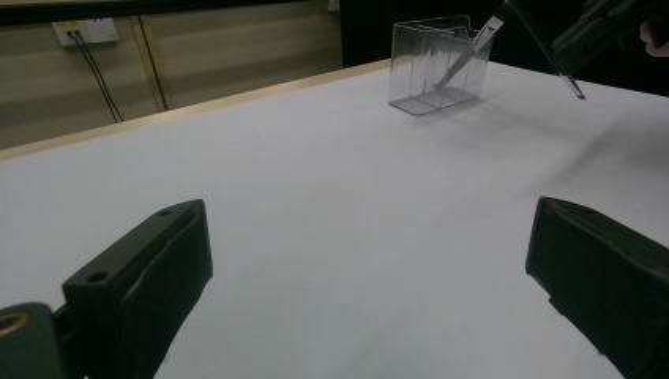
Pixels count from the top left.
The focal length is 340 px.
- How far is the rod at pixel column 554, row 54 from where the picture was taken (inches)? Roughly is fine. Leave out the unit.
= 10
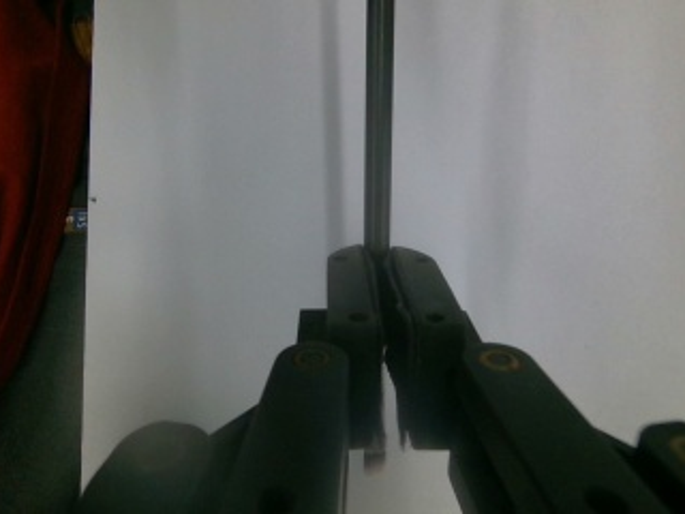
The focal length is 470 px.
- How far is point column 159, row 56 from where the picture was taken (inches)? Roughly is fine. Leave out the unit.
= 7
